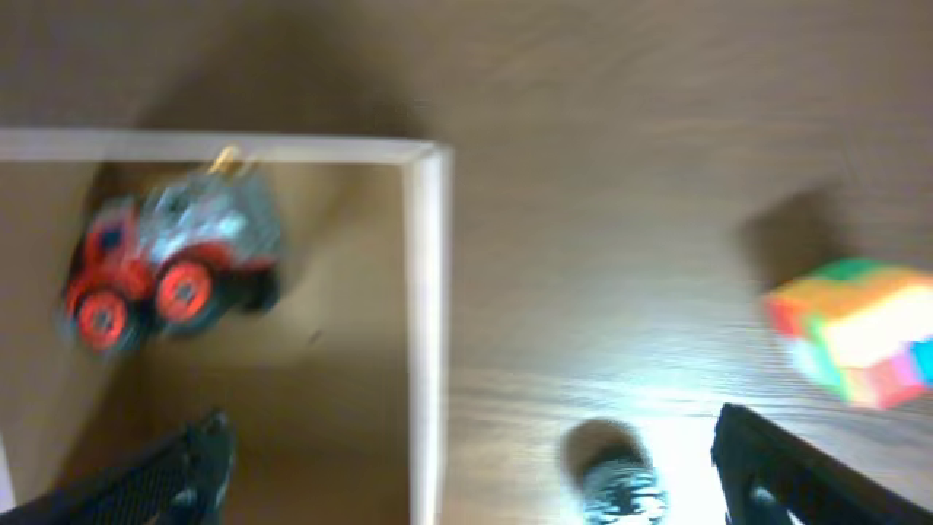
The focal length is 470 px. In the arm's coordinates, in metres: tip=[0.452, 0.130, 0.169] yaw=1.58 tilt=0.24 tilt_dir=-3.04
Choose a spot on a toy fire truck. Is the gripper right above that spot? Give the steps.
Toy fire truck: pixel (177, 257)
Going straight down, the gripper lands at: (470, 263)
Gap right in the image ≈ -0.132 m
Gap up in the image ≈ 0.012 m
Image right, in the arm's axes = (cos(yaw), sin(yaw)) = (cos(1.58), sin(1.58)) = (-0.009, 1.000)
Image up, in the arm's axes = (-sin(yaw), cos(yaw)) = (-1.000, -0.009)
Move = gap right × image right + gap up × image up = -0.132 × (-0.009, 1.000) + 0.012 × (-1.000, -0.009) = (-0.011, -0.132) m
New position = tip + move = (0.452, 0.130) + (-0.011, -0.132) = (0.441, -0.002) m
Distance to move = √((-0.011)² + (-0.132)²) = 0.132 m
Lined up (within 0.02 m)? 0.132 ≥ 0.02, so no
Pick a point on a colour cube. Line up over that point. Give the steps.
Colour cube: pixel (850, 312)
Going straight down, the gripper lands at: (470, 263)
Gap right in the image ≈ 0.178 m
Gap up in the image ≈ -0.011 m
Image right, in the arm's axes = (cos(yaw), sin(yaw)) = (cos(1.58), sin(1.58)) = (-0.009, 1.000)
Image up, in the arm's axes = (-sin(yaw), cos(yaw)) = (-1.000, -0.009)
Move = gap right × image right + gap up × image up = 0.178 × (-0.009, 1.000) + (-0.011) × (-1.000, -0.009) = (0.009, 0.178) m
New position = tip + move = (0.452, 0.130) + (0.009, 0.178) = (0.461, 0.308) m
Distance to move = √(0.009² + 0.178²) = 0.178 m
Lined up before the move (within 0.02 m)? 0.178 ≥ 0.02, so no
